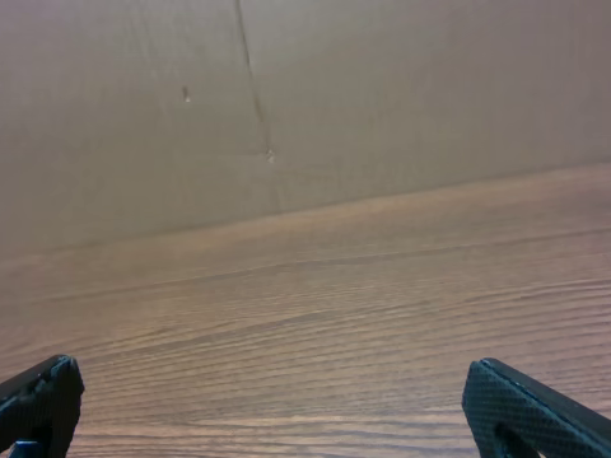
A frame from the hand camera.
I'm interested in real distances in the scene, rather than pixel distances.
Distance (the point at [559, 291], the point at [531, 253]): 0.06 m
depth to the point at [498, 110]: 0.58 m
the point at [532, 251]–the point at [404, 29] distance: 0.32 m
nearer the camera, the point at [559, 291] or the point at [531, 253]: The point at [559, 291]
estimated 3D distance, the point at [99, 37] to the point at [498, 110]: 0.56 m
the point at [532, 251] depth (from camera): 0.44 m
